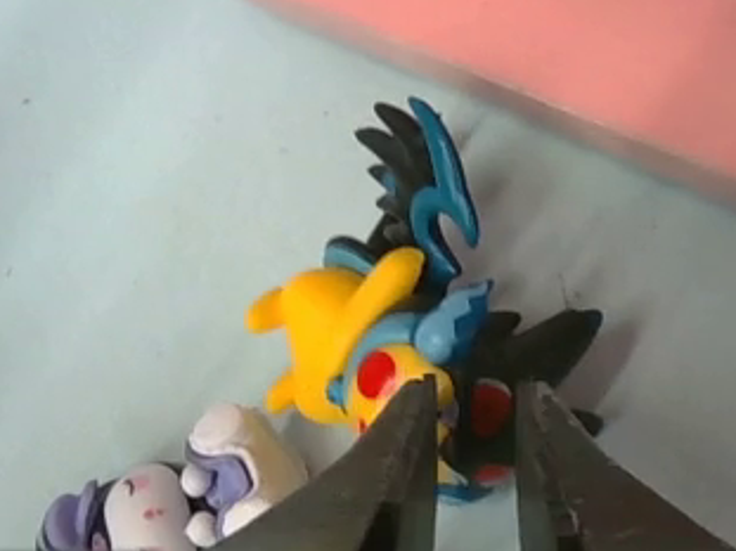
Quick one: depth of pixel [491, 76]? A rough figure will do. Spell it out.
One hundred eighty-one millimetres.
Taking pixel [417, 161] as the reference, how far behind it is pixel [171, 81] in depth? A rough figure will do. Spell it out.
Ninety millimetres.
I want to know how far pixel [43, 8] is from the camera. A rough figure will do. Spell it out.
Three hundred five millimetres.
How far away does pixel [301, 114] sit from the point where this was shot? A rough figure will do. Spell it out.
Two hundred thirty-eight millimetres.
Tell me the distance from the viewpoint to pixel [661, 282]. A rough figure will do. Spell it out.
One hundred seventy-eight millimetres.
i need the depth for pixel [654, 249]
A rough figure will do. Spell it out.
One hundred eighty-one millimetres.
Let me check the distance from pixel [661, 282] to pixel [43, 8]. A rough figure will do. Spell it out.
Two hundred twenty-one millimetres.
